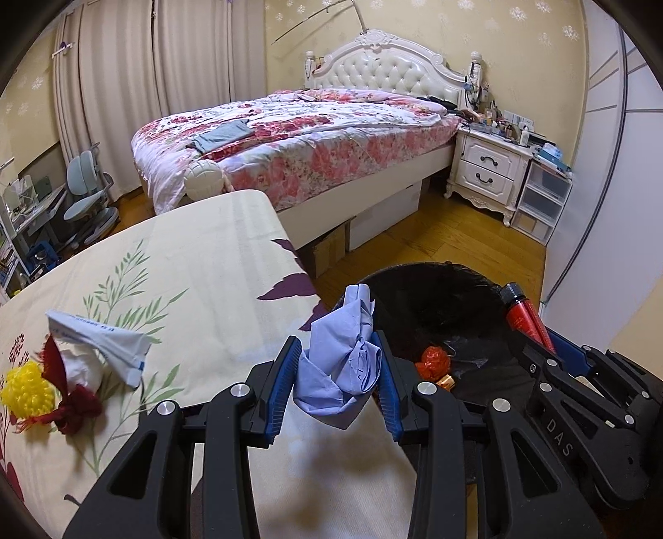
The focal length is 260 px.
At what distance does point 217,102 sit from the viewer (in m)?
2.129

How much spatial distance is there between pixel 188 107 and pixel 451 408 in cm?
307.1

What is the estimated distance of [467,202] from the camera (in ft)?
5.394

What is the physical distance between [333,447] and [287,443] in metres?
0.026

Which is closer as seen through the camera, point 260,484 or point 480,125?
point 260,484

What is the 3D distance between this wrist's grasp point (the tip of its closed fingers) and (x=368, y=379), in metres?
0.040

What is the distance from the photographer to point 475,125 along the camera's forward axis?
130.2 centimetres

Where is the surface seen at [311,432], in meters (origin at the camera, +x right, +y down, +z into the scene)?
(-0.012, 0.089, 0.127)

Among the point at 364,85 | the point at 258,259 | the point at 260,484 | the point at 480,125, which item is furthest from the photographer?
the point at 364,85

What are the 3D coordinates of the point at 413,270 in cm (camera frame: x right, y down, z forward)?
(10.7, -1.1, 32.7)

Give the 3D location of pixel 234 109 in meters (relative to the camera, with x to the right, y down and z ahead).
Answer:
(-0.785, -1.346, 1.583)

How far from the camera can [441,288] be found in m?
0.337

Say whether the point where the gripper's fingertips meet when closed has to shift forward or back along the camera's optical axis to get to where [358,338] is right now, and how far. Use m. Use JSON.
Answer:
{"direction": "back", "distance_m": 0.025}

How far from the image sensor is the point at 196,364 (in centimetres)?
15.2

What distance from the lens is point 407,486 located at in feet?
0.341

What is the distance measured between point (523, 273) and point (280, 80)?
10.958 ft

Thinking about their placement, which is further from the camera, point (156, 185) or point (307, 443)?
point (156, 185)

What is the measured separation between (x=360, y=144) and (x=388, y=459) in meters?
0.903

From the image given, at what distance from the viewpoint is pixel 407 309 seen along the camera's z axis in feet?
1.153

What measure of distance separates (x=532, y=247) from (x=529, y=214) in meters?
0.228

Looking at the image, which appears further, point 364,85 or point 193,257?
point 364,85

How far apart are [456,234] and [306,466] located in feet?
4.910

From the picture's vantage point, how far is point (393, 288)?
1.076ft

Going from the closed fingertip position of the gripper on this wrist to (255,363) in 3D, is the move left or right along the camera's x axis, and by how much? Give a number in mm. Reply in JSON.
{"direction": "left", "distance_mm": 51}

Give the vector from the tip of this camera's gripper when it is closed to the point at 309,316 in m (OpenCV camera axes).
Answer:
(-0.017, -0.007, 0.057)

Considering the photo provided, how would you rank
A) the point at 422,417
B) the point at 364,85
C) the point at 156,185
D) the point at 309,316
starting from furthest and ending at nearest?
1. the point at 364,85
2. the point at 156,185
3. the point at 309,316
4. the point at 422,417

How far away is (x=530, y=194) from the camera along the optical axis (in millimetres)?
1239
